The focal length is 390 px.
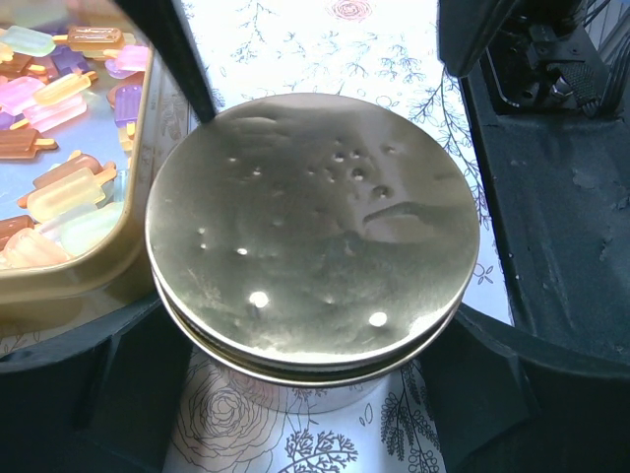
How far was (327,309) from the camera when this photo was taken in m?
0.079

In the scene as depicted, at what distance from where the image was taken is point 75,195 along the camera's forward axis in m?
0.158

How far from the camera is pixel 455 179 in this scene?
9.7 centimetres

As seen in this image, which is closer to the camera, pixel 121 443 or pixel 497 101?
pixel 121 443

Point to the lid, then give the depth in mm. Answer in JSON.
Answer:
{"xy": [313, 222], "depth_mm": 90}

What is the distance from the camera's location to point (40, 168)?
178mm

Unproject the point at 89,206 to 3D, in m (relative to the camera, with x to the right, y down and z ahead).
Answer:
(-0.089, -0.014, 0.156)

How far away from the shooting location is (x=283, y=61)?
0.761 feet

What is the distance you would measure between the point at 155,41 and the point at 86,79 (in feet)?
0.500

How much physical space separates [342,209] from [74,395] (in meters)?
0.066

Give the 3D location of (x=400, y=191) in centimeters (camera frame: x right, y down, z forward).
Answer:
(2.3, -1.2, 9.4)

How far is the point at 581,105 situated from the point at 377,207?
195 mm

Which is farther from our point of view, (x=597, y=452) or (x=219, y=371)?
(x=219, y=371)

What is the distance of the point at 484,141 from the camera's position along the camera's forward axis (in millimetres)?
205

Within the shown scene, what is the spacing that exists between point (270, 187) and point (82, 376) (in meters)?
0.056

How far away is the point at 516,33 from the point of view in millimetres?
241

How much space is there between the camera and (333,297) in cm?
8.0

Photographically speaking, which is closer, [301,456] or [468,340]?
[468,340]
